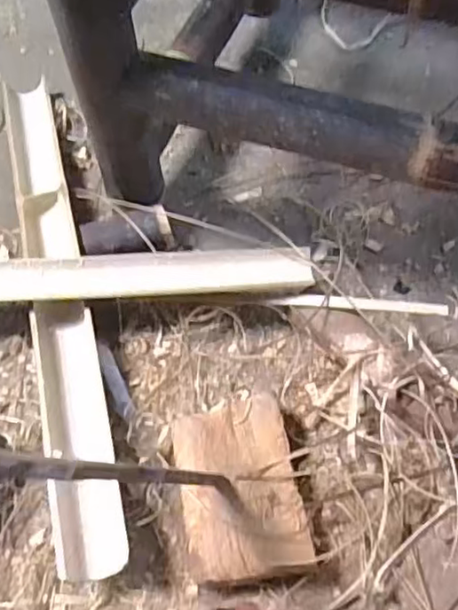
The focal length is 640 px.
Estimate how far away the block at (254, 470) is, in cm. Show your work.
Endpoints: (220, 402), (261, 579)
Actual span ~ 17.9 cm
Span in pixels = sqrt((261 - 220)**2 + (579 - 402)**2) = 182 px
Distance from the camera = focal length * actual span / span in pixels = 640 * 17.9 / 182 = 62.9 cm
